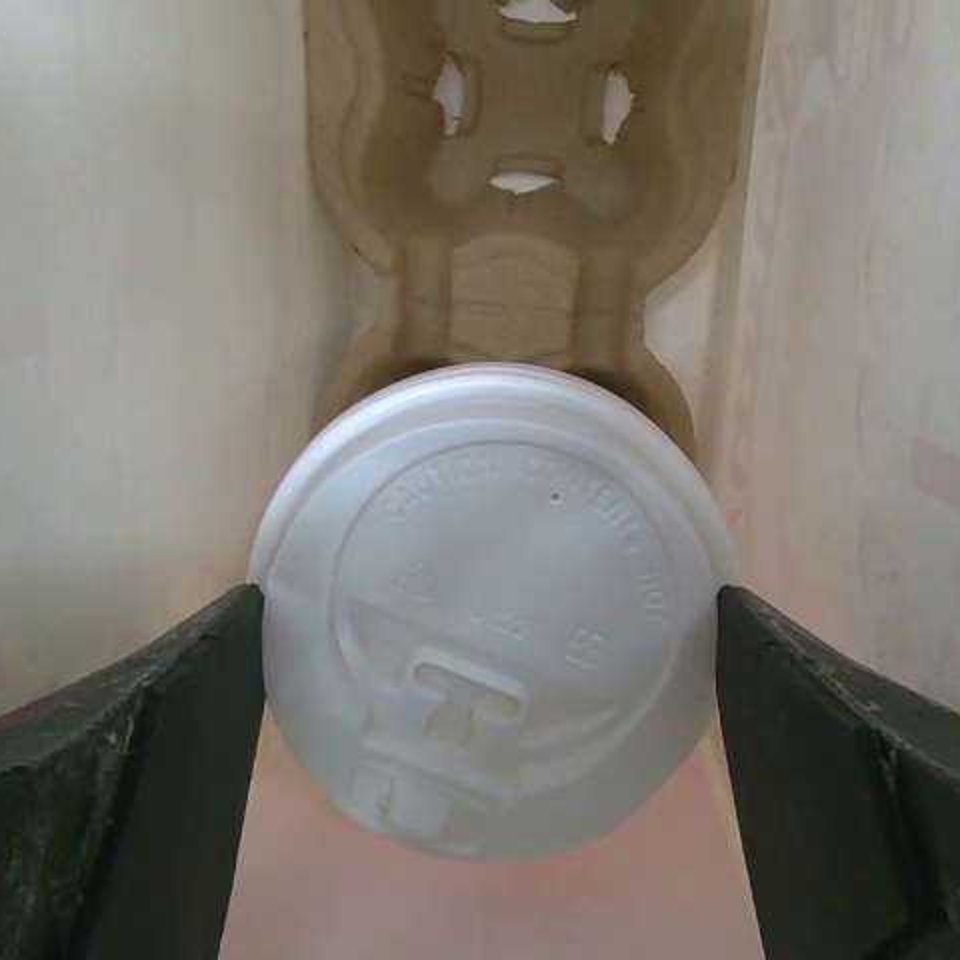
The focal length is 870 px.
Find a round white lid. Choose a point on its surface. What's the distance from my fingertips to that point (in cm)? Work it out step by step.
Where the fingertips would meet: at (495, 605), depth ≈ 14.9 cm
Round white lid: at (491, 571), depth ≈ 14.0 cm
Forward = object depth − fingertip depth = 14.0 − 14.9 = -0.9 cm
Right of the fingertips ≈ -0.1 cm
Down from the fingertips ≈ -0.7 cm
Straight-line distance = √(forward² + right² + down²) = √((-0.9)² + (-0.1)² + (-0.7)²) = 1.1 cm
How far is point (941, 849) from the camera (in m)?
0.071
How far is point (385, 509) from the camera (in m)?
0.140
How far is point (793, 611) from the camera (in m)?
0.211
